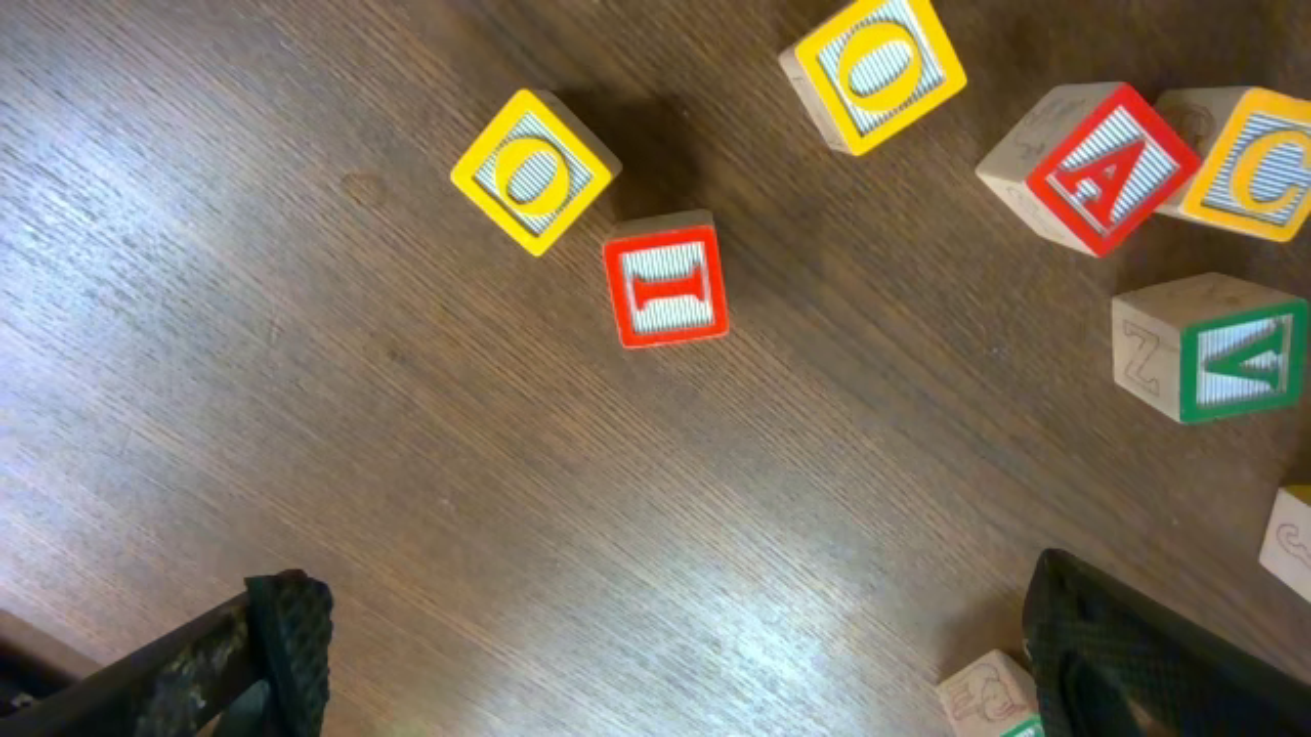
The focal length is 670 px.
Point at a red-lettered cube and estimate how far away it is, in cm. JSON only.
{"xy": [662, 248], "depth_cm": 17.1}
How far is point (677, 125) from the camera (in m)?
0.188
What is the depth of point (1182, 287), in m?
0.191
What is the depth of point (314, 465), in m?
0.237
